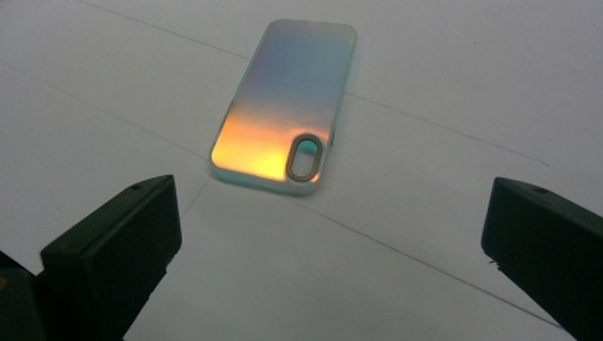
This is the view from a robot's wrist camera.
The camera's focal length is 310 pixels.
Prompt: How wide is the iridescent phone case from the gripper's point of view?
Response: Something like 7.7 centimeters.

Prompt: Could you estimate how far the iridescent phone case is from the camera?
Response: That's 20.9 centimeters.

